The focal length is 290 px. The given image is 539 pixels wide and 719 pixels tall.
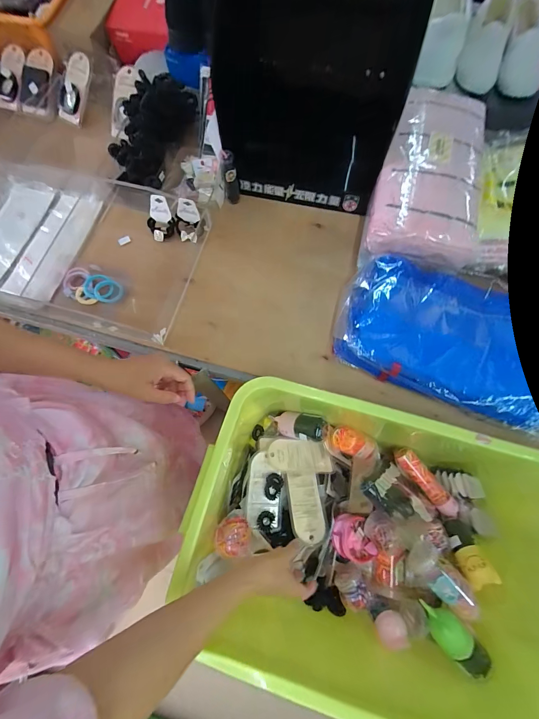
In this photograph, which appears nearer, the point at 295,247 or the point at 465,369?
the point at 465,369

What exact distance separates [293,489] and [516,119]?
0.840 metres

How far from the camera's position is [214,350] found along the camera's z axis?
21.87 inches

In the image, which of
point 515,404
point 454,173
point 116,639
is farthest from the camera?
point 454,173

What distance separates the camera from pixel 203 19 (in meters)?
0.539

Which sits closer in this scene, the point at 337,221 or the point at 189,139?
the point at 337,221

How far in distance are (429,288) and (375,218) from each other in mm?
146

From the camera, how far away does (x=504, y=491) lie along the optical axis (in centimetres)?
53.5

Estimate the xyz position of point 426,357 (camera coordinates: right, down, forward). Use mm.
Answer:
(246, -4, 460)

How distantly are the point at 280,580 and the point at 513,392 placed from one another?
44.5cm

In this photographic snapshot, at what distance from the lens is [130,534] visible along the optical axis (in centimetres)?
38.9

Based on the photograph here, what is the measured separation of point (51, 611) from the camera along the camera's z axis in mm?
289

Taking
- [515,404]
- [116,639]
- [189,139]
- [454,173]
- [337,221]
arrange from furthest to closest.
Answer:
[189,139]
[337,221]
[454,173]
[515,404]
[116,639]

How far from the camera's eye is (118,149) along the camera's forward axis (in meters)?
0.597

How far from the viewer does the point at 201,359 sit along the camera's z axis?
1.774 feet

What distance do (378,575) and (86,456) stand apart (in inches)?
22.61

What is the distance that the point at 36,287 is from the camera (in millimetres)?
566

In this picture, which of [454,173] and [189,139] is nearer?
[454,173]

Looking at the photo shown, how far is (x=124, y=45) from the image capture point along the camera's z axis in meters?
0.706

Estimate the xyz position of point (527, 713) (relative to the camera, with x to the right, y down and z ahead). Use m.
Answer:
(0.348, 0.477, 0.396)

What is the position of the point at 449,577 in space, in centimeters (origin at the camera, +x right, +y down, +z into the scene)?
(30.3, 36.7, 49.4)

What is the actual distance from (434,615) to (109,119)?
121.9 centimetres

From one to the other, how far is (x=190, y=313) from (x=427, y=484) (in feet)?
1.948
